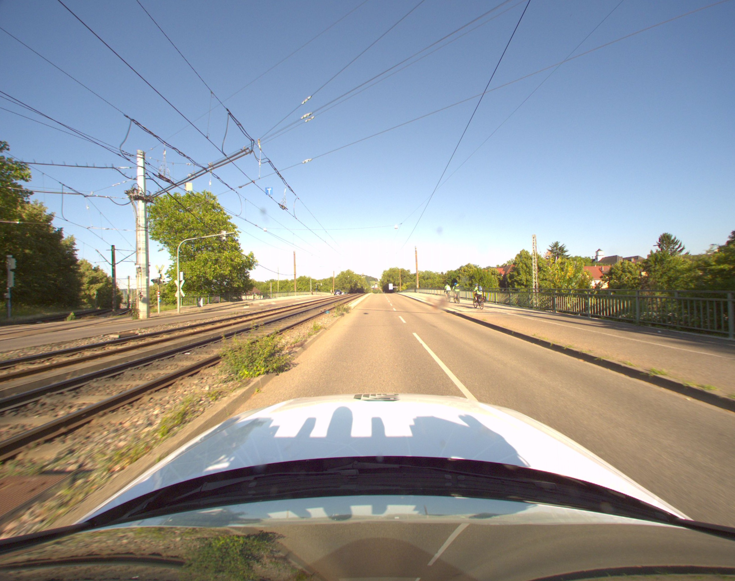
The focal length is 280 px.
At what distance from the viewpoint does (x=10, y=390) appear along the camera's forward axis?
4.21 metres

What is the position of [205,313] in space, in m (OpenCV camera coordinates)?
(-13.13, 1.90, 21.62)

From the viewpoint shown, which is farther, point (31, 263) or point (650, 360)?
point (31, 263)

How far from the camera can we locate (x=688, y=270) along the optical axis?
883cm

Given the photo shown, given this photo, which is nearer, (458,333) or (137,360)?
(137,360)

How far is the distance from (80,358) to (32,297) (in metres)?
34.3

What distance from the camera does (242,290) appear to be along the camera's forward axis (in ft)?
138

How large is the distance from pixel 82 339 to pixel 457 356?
37.1 ft

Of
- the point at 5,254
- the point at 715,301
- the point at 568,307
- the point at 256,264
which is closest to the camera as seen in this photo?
the point at 715,301

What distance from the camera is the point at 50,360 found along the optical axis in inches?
265

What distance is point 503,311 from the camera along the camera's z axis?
48.9ft

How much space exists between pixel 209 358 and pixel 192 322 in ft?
30.2

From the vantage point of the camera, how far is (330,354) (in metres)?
6.73

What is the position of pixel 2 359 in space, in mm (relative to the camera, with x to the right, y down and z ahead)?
(-8712, 1635, 6467)

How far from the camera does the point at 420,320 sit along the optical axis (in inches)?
518

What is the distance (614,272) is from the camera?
73940 mm

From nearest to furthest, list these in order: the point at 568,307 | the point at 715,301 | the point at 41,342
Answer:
1. the point at 715,301
2. the point at 41,342
3. the point at 568,307

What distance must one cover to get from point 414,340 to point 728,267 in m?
9.01

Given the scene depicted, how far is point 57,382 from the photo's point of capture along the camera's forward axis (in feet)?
15.6

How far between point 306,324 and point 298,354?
18.8ft

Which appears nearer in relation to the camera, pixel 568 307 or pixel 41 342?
pixel 41 342

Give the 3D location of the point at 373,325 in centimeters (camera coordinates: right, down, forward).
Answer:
(1, 155, 1190)

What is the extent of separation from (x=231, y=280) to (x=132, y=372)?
3557 centimetres
